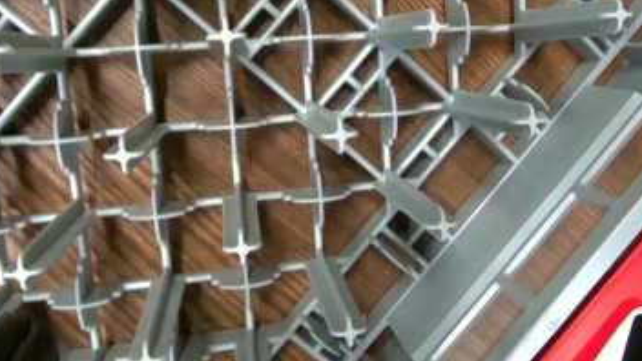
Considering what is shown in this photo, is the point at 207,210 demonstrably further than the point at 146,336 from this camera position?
Yes

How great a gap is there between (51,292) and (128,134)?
9.9cm

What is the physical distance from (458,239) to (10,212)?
22.2 cm

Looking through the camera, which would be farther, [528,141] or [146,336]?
[528,141]

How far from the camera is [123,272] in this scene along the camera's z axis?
30.4cm

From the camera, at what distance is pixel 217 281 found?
30.1 cm

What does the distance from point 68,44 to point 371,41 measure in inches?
5.51

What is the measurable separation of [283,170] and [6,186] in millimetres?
132

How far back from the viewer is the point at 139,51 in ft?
0.880

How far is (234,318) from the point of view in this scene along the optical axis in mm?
316

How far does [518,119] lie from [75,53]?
0.196m

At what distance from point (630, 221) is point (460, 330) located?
8.7 centimetres

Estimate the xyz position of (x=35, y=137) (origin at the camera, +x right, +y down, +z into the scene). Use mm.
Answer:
(-130, -20, 273)

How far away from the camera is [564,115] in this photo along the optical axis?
0.305 meters

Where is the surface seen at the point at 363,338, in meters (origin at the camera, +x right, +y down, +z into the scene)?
(0.023, 0.083, 0.319)

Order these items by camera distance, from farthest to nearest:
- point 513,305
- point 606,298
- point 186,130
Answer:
point 606,298 > point 186,130 > point 513,305

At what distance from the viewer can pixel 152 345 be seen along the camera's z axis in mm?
265

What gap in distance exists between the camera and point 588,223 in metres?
0.260

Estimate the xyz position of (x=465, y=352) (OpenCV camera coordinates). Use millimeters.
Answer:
(62, 74, 258)

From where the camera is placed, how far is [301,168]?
0.305m

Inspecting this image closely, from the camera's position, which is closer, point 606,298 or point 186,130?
point 186,130

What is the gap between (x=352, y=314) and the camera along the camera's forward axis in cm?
26.3

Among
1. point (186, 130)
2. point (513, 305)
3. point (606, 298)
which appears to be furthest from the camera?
point (606, 298)
